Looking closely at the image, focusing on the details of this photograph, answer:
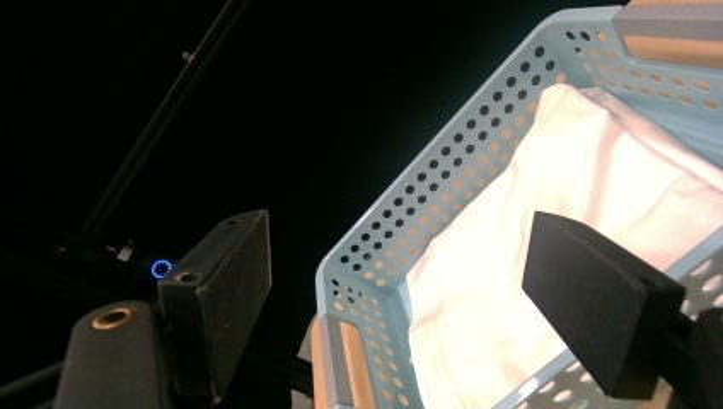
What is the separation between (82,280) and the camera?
39.39 inches

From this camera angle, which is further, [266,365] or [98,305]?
[266,365]

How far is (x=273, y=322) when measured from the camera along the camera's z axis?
1.28 m

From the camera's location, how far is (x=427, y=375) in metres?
0.26

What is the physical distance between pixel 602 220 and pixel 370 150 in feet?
2.55

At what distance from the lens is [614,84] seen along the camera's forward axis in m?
0.28

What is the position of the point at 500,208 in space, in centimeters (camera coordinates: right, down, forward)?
(11.2, 0.4, 29.9)

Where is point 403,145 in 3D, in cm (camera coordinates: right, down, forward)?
(11.2, -15.6, 98.6)

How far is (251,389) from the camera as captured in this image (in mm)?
1274

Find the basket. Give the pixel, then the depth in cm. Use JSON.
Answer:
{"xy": [427, 195], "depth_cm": 33.5}

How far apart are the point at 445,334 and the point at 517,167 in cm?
14.6

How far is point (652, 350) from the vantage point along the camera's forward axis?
6.7 cm

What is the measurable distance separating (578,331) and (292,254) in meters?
1.11

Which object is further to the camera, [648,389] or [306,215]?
[306,215]

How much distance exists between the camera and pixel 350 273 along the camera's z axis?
0.36 m

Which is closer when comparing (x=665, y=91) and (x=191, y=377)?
(x=191, y=377)

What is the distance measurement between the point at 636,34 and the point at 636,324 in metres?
0.23

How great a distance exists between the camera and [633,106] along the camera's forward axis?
27.6cm
